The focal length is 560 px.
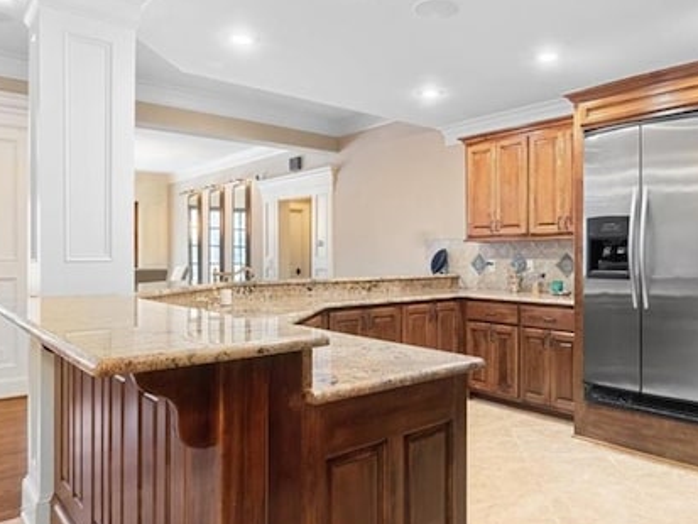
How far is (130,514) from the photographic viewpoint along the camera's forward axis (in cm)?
177

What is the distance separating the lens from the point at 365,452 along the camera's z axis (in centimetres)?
138

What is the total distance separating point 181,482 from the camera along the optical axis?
4.73ft

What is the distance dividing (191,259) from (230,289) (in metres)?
6.36

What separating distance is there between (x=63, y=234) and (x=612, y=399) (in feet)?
10.7

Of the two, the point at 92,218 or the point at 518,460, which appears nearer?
the point at 92,218

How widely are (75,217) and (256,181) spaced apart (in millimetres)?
5701

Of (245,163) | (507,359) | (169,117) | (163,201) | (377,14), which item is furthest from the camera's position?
(163,201)

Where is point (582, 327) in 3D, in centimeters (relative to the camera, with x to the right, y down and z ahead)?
(157, 44, 360)

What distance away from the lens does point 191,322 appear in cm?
155

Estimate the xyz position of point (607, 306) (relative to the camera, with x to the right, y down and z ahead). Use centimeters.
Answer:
(166, 29, 342)

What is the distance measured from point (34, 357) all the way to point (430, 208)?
4009 mm

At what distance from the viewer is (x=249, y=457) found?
131cm

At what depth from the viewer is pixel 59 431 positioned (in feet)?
8.69

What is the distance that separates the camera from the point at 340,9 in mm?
3128

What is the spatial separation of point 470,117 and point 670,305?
9.38 feet

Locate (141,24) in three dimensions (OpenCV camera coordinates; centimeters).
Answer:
(-122, -141, 346)

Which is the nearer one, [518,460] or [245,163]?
[518,460]

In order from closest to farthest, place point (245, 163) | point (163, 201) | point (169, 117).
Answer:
point (169, 117) < point (245, 163) < point (163, 201)

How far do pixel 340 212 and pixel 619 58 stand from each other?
4.00 metres

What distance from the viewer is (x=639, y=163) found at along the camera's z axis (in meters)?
3.22

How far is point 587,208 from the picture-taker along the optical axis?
3.53 meters

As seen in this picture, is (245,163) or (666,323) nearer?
(666,323)
